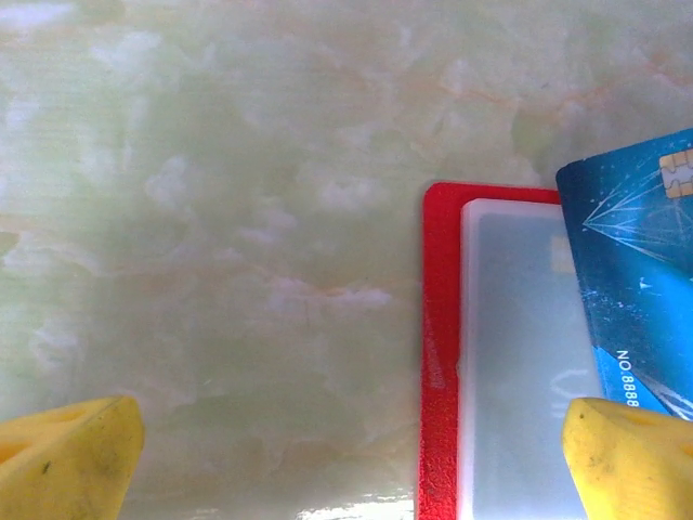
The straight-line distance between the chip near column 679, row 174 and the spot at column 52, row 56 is 17 centimeters.
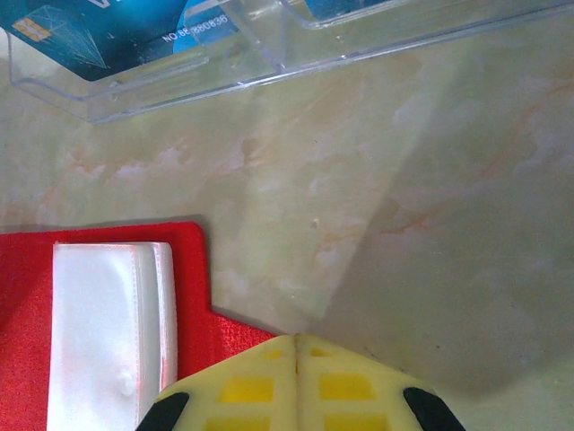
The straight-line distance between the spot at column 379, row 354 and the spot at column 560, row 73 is 7 centimeters.
